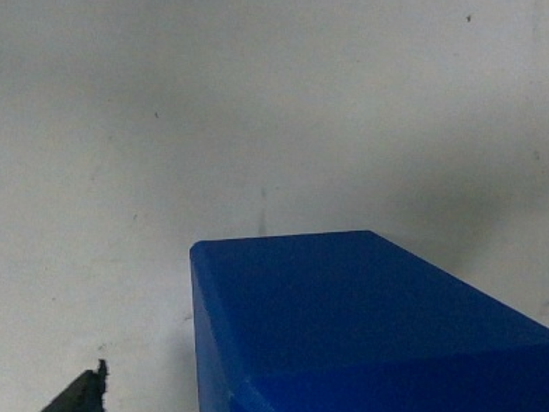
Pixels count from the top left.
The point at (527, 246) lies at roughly 15.0cm from the camera.
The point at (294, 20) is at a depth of 12.7cm.
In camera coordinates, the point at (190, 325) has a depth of 13.3cm.
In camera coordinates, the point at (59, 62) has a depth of 11.7cm.
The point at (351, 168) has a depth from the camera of 13.5cm.
